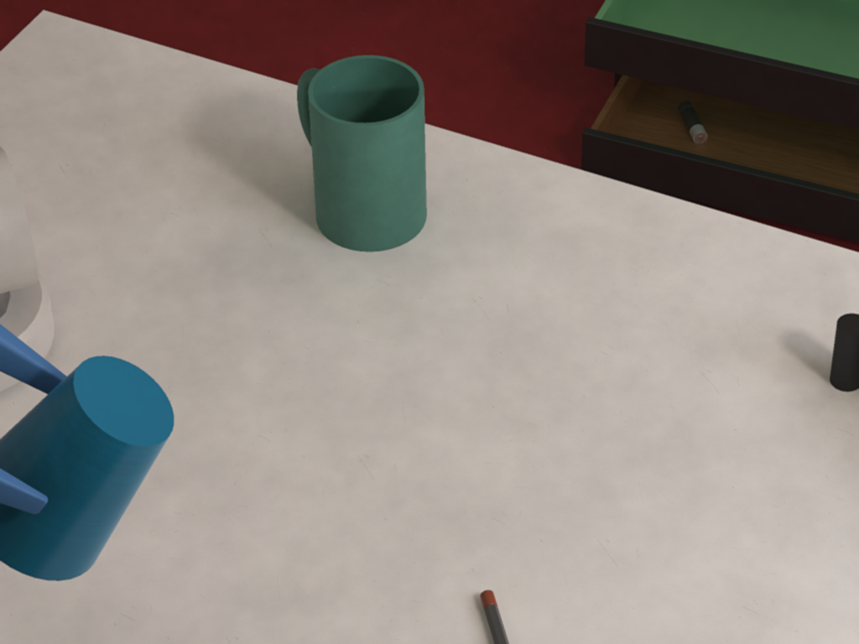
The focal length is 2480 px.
Guess how far the cup at pixel (80,464) is from the lens. [m] Answer: 1.18m
Report the depth value at the surface at (44,584). [m] Answer: 1.45m
Hey, which is nearer the camera, the surface at (335,207) or the surface at (63,376)? Answer: The surface at (63,376)
Now find how far the mug at pixel (369,157) is from the cup at pixel (80,464). [m] Answer: 0.48m
The surface at (415,192) closer than the surface at (627,610)? Answer: No
